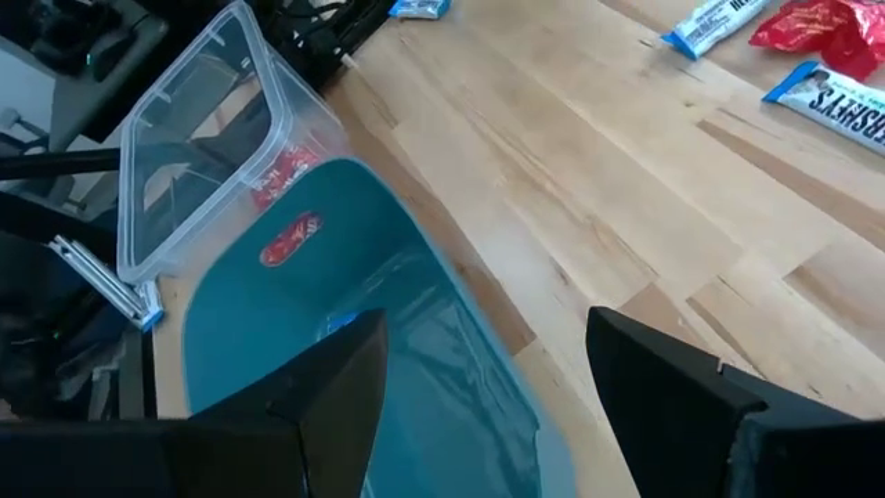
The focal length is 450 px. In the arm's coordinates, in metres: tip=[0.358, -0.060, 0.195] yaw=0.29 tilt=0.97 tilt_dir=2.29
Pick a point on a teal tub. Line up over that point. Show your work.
Teal tub: at (333, 257)
Where the gripper would land: (648, 422)
Offset right in the picture ≈ -0.212 m
Offset up in the picture ≈ 0.136 m
Picture right, in the arm's axes = (cos(yaw), sin(yaw)) = (cos(0.29), sin(0.29)) = (0.958, 0.286)
Picture up, in the arm's axes = (-sin(yaw), cos(yaw)) = (-0.286, 0.958)
Move = offset right · picture right + offset up · picture up = -0.212 · (0.958, 0.286) + 0.136 · (-0.286, 0.958) = (-0.242, 0.070) m
Goal = tip + move = (0.358, -0.060) + (-0.242, 0.070) = (0.116, 0.010) m
Length of the move = √((-0.242)² + 0.070²) = 0.252 m
Lined up already (within 0.02 m)? 0.252 ≥ 0.02, so no
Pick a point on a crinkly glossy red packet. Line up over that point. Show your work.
Crinkly glossy red packet: at (834, 28)
Where the gripper would land: (648, 422)
Offset right in the picture ≈ 0.155 m
Offset up in the picture ≈ 0.217 m
Picture right, in the arm's axes = (cos(yaw), sin(yaw)) = (cos(0.29), sin(0.29)) = (0.958, 0.286)
Picture up, in the arm's axes = (-sin(yaw), cos(yaw)) = (-0.286, 0.958)
Move = offset right · picture right + offset up · picture up = 0.155 · (0.958, 0.286) + 0.217 · (-0.286, 0.958) = (0.086, 0.252) m
Goal = tip + move = (0.358, -0.060) + (0.086, 0.252) = (0.444, 0.192) m
Length of the move = √(0.086² + 0.252²) = 0.266 m
Lined up already (within 0.02 m)? 0.266 ≥ 0.02, so no
